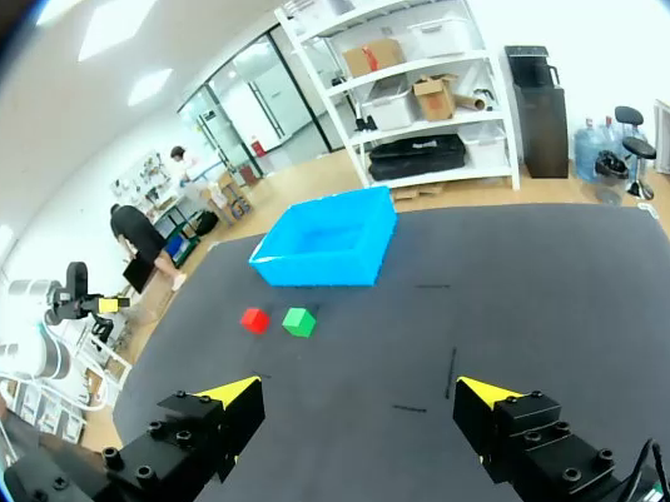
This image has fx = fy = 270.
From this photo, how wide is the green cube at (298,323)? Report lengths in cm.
The green cube at (298,323): about 4.4 cm.
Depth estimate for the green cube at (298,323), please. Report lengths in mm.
That's 355 mm.
